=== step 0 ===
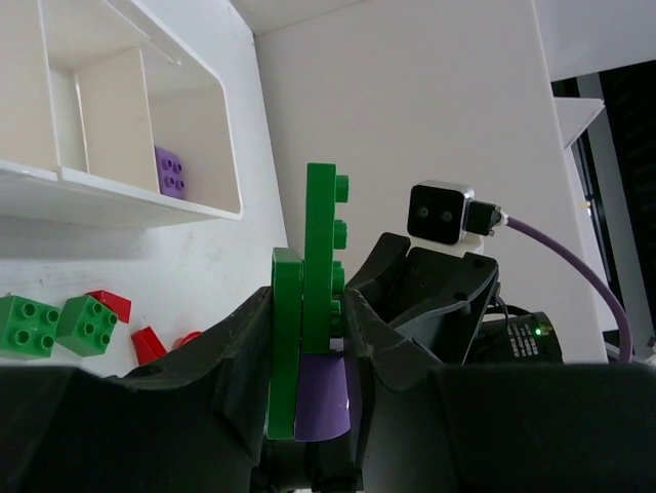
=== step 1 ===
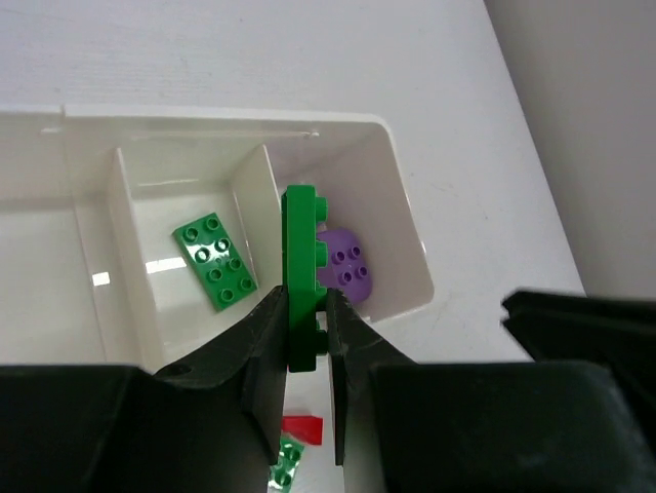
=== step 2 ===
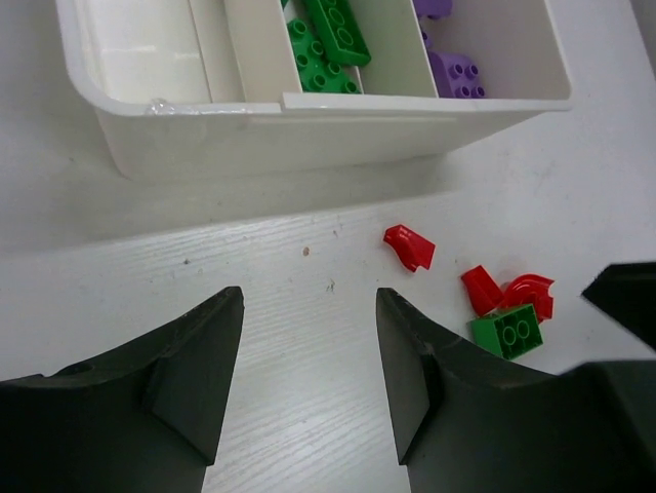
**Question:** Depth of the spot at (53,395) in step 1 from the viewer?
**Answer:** Maybe 32 mm.

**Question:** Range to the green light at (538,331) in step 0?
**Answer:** I'd estimate 286 mm.

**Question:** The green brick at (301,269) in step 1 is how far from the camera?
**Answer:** That's 137 mm.

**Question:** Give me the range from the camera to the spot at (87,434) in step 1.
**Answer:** Estimated at 31 mm.

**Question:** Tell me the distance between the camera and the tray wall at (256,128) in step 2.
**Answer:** Somewhere near 161 mm.

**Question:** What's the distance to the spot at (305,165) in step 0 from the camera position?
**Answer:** Close to 840 mm.

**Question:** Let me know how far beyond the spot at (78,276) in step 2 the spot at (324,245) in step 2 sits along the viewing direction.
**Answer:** 65 mm more distance.

